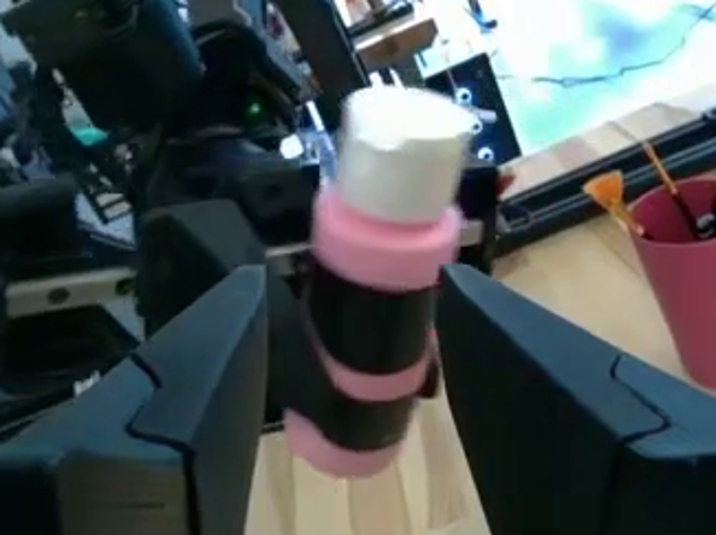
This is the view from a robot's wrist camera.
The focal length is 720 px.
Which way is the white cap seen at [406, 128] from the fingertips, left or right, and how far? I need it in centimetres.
My estimate is 1.2 cm to the right.
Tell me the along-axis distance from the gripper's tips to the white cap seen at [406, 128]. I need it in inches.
Estimated 1.8 in.
